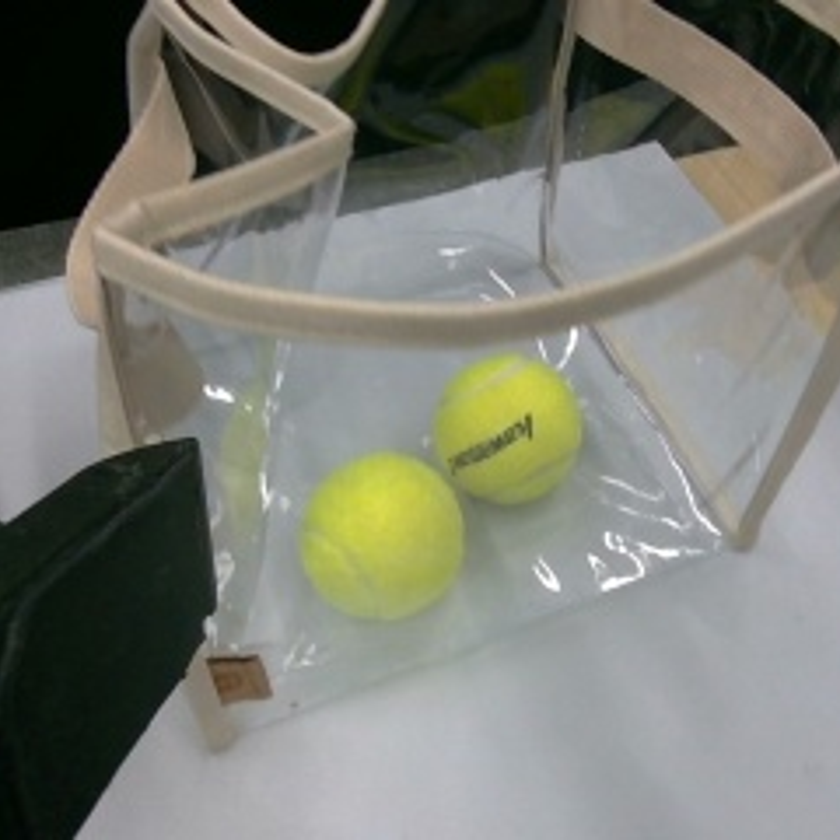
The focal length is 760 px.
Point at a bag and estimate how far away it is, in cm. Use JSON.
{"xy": [376, 236], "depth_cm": 45.7}
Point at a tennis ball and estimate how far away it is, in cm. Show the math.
Pixel: (383, 516)
Opposite edges: (383, 453), (383, 617)
Size in the image = 617 - 453 = 164 px
True size ≈ 6.6 cm
Distance = focal length * true size / size in the image = 760 * 6.6 / 164 = 30.6 cm
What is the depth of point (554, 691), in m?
0.316
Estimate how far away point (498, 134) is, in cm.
40.4
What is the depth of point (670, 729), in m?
0.309
